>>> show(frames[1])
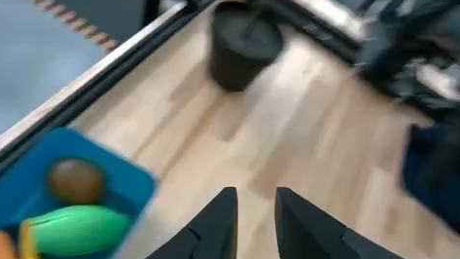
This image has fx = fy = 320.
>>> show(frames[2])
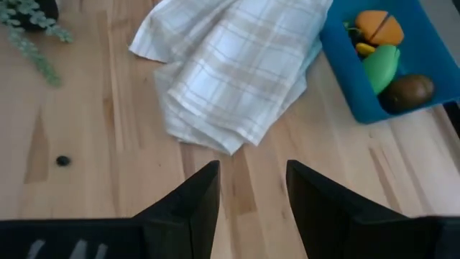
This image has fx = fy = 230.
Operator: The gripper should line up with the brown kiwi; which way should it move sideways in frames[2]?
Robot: right
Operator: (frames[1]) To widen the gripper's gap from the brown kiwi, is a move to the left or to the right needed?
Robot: right
